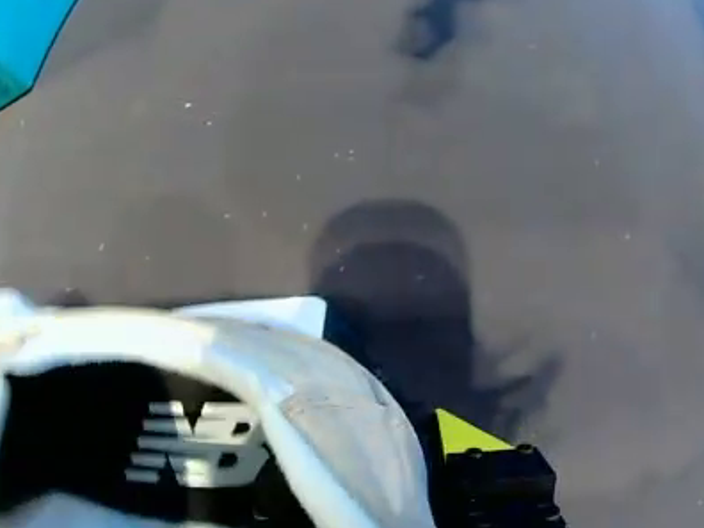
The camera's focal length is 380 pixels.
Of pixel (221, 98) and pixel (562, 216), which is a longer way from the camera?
pixel (221, 98)

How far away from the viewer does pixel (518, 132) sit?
16.1 cm

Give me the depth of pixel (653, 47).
16.2 cm

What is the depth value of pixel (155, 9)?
20.0 cm

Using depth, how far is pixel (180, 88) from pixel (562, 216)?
21.5 cm

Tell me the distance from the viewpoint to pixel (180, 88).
18.3 cm

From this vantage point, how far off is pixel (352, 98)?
17.1 cm

